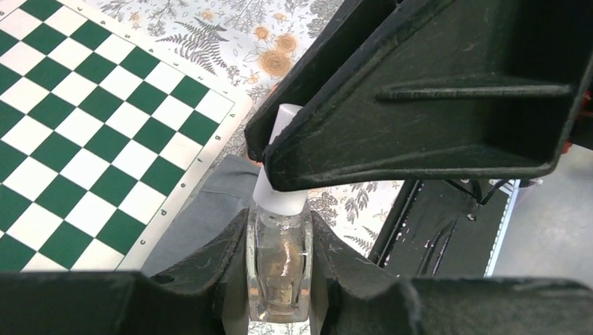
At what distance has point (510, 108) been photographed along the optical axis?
3.91 inches

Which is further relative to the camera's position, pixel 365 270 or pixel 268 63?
pixel 268 63

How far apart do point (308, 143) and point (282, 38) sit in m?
0.451

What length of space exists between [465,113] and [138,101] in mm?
396

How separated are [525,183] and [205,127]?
1.498 ft

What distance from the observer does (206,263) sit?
0.278ft

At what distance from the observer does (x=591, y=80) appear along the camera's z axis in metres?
0.087

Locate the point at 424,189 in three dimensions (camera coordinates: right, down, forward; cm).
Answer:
(16.8, 2.9, 45.2)

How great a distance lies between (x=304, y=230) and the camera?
109 millimetres

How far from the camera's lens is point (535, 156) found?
0.319 feet

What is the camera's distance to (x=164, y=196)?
37.1 cm

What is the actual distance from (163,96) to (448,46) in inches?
15.44

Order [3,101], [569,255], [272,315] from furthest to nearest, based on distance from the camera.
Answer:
[569,255]
[3,101]
[272,315]

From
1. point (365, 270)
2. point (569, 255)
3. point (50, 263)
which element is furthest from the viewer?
point (569, 255)

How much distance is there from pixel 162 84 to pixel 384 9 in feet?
1.251

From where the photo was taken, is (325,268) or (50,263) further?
(50,263)

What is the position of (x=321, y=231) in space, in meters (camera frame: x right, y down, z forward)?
(0.008, 0.022, 0.115)

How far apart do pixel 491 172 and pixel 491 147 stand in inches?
0.45

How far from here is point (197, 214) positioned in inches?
13.16

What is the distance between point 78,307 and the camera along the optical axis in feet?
0.101

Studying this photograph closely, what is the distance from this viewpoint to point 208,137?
410 millimetres

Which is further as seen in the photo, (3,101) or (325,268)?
(3,101)

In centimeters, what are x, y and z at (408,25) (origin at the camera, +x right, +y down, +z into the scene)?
(2.6, -3.3, 7.9)
